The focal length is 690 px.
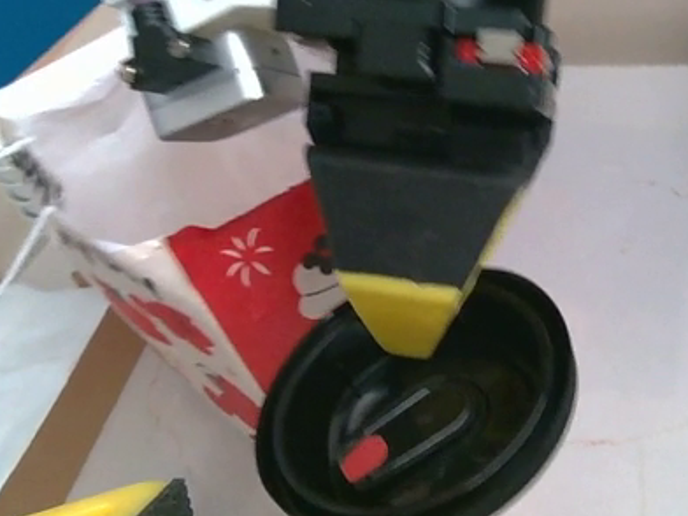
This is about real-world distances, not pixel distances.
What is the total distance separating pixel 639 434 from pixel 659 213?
0.205m

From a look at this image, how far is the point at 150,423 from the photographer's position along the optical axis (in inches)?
21.77

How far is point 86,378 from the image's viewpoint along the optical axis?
1.814 ft

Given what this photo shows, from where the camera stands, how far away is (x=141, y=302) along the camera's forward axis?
32.6cm

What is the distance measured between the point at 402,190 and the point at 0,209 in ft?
2.221

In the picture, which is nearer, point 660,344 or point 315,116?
point 315,116

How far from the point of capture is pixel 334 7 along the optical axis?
16.2 centimetres

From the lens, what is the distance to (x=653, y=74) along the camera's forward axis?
2.189ft

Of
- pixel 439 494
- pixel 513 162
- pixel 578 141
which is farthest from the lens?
pixel 578 141

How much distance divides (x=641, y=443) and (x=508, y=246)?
0.202 metres

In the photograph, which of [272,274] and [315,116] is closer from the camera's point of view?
[315,116]

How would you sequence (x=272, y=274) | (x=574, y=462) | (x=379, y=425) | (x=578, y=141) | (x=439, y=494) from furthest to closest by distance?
(x=578, y=141) → (x=574, y=462) → (x=272, y=274) → (x=379, y=425) → (x=439, y=494)

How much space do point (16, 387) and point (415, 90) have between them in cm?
48.4

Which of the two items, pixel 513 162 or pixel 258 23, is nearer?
pixel 513 162

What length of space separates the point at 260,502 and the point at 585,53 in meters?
0.585

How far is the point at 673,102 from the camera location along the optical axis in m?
0.630

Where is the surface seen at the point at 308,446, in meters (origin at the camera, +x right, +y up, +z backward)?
(-0.010, -0.054, -0.201)

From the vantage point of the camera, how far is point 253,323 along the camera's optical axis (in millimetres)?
303

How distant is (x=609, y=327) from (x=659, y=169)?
17.9cm

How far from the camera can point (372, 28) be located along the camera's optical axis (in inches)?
6.26

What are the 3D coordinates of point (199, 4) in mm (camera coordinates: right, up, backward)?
(-42, 74, -207)

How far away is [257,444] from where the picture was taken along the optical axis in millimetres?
192

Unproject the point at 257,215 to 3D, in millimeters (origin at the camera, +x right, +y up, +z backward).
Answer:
(-35, 18, -289)
